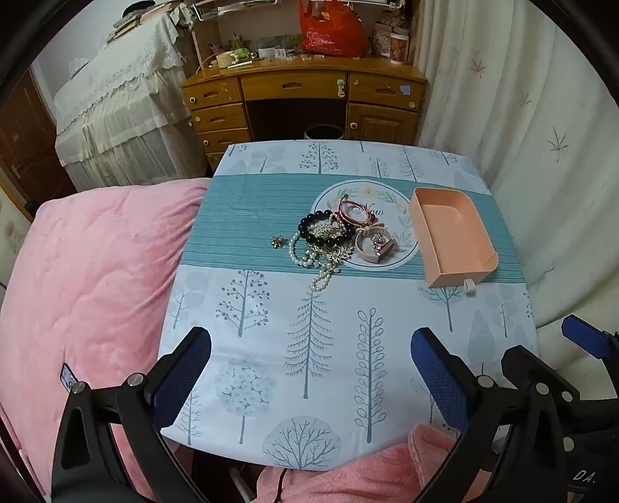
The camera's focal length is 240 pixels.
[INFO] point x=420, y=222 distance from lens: 14.3 in.
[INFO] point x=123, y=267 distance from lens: 21.3 in.
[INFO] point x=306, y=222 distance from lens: 15.6 in.
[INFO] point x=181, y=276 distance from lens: 14.7 in.
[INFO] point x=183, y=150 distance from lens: 45.7 in.
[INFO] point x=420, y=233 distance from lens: 14.5 in.
